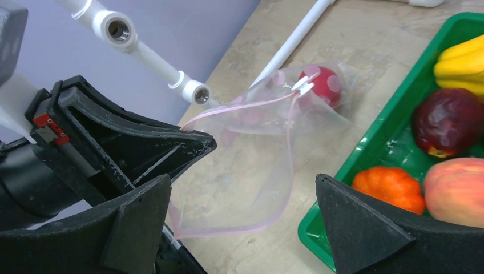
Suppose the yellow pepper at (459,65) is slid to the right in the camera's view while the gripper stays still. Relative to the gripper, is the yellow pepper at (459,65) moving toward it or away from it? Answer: away from it
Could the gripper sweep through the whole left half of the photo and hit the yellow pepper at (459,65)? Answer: no
